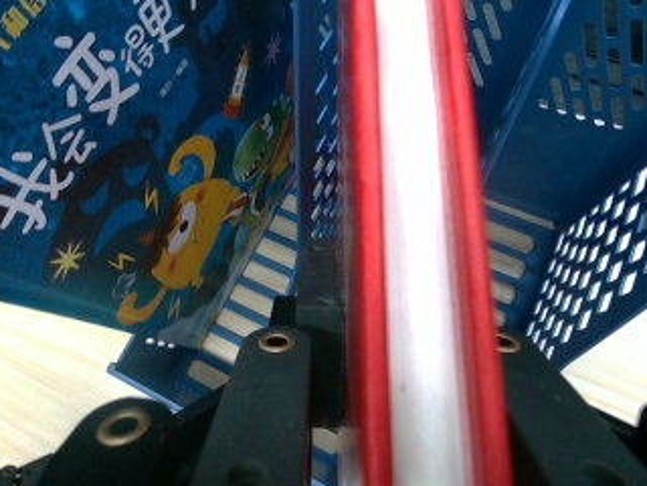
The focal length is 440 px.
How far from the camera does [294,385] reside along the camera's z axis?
64 millimetres

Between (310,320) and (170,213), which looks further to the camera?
(170,213)

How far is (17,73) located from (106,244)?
0.088m

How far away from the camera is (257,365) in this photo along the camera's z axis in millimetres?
69

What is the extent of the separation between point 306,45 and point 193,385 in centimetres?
29.1

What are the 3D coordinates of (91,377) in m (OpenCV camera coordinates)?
(-0.199, 0.116, 0.374)

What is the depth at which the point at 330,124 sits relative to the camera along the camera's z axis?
0.235 m

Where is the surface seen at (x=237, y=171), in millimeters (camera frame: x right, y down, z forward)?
(-60, -50, 305)

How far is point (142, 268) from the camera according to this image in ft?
0.806

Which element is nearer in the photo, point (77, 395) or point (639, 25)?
point (639, 25)

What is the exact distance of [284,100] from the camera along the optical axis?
0.330 metres

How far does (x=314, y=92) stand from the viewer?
20.0 centimetres

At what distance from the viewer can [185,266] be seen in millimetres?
288

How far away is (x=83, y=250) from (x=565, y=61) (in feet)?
0.856

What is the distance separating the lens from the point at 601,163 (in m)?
0.288

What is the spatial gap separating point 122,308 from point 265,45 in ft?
0.598

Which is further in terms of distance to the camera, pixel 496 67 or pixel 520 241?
pixel 520 241

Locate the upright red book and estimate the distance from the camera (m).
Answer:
(415, 233), 0.055 m
